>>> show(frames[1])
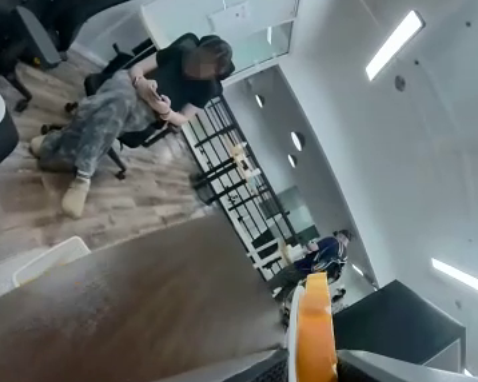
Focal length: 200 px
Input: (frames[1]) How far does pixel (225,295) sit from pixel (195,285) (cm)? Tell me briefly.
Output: Roughly 12 cm.
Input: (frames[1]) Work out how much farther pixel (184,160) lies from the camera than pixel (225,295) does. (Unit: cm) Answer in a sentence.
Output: The gap is 289 cm.
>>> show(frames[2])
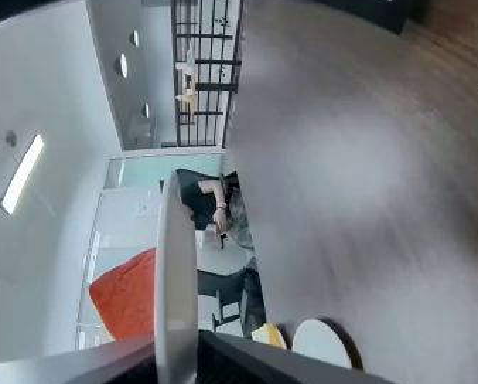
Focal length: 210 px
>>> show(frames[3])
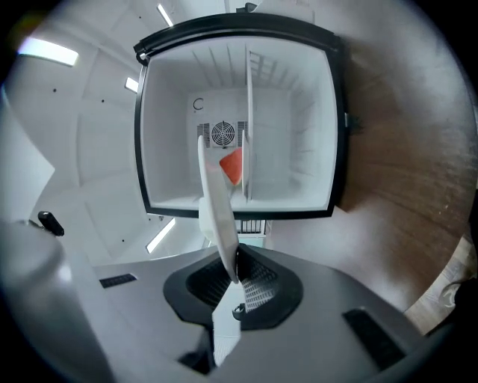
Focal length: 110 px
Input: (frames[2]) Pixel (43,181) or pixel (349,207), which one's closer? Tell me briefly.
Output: Pixel (349,207), I think.
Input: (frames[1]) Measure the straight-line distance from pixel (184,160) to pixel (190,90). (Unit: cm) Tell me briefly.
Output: Around 219 cm, point to point.
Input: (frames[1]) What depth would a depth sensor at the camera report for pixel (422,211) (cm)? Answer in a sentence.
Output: Its depth is about 301 cm.
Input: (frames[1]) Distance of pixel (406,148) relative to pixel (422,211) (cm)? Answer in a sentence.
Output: It comes to 136 cm.
